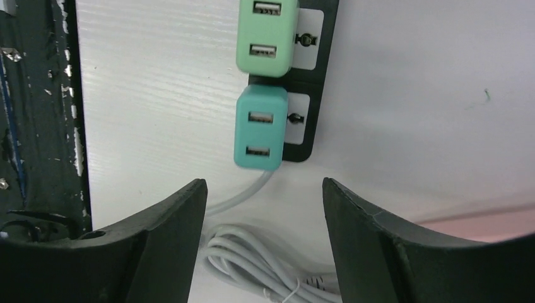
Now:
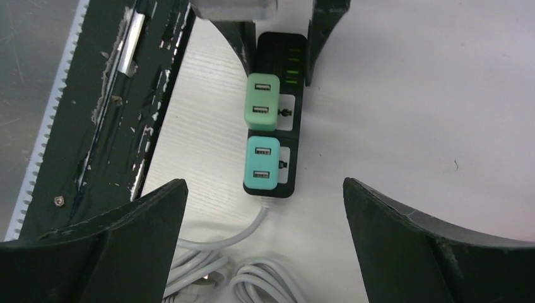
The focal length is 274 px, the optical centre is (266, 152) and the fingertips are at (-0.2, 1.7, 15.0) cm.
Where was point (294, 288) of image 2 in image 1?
[273, 262]
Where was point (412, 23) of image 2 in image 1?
out of view
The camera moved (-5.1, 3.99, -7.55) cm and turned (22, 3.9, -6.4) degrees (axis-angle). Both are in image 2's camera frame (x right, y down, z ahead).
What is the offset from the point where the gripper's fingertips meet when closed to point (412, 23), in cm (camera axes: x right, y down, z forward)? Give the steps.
Match in image 1: out of view, so can't triangulate
Estimated depth ≈ 28.3 cm
Right of the camera ≈ 15.4 cm
Down from the camera ≈ -13.5 cm
Offset = (right, down, depth) - fingertips = (15.4, -13.5, 28.3) - (-0.2, 1.7, 15.0) = (15.6, -15.2, 13.3) cm
Is that point where the fingertips would close? no
